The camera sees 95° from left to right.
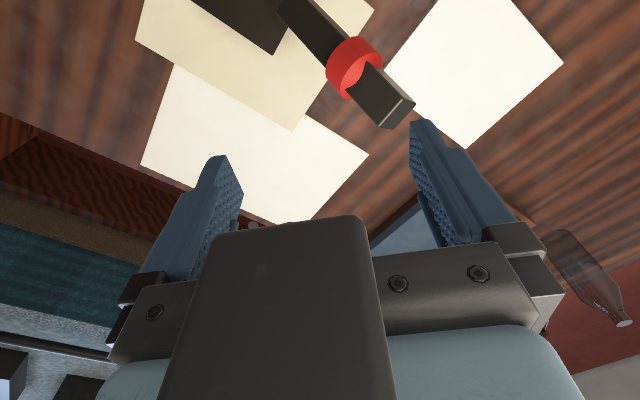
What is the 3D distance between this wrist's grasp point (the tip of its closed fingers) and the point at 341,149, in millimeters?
392

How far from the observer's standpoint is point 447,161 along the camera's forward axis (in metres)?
0.112

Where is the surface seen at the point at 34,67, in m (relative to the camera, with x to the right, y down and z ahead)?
(-0.431, -0.200, 0.441)

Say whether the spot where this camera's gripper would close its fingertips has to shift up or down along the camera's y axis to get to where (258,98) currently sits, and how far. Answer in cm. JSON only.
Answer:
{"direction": "up", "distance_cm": 14.3}

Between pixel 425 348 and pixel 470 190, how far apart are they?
0.200ft

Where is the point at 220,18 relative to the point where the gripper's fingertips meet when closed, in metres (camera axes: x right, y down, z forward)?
(-0.116, -0.190, 0.183)

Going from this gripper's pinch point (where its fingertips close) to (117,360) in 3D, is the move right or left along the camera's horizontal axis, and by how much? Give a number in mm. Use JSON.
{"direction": "left", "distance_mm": 47}

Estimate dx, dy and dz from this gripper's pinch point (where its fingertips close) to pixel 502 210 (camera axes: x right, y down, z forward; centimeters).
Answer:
(5.6, 2.4, -6.7)

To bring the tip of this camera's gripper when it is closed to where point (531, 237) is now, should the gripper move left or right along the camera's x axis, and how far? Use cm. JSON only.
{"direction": "right", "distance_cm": 5.8}

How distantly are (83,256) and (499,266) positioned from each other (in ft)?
4.857

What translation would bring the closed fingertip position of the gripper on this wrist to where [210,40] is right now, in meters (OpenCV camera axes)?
(-0.156, -0.206, 0.260)

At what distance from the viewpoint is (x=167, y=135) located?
0.515 meters

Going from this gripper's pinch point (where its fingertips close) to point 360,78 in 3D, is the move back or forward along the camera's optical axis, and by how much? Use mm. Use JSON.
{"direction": "forward", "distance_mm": 72}

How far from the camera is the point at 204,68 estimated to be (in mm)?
440

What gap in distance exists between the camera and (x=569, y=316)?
8.539ft

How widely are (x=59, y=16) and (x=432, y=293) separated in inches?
22.65

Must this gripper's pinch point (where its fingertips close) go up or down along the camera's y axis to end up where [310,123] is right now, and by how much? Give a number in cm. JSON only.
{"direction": "up", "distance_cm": 11.1}

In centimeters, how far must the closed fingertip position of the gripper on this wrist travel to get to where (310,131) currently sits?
37.2

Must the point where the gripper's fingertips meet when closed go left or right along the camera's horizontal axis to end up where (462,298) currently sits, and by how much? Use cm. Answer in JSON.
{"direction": "right", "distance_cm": 3.1}

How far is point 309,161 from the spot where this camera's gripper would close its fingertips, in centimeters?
40.3
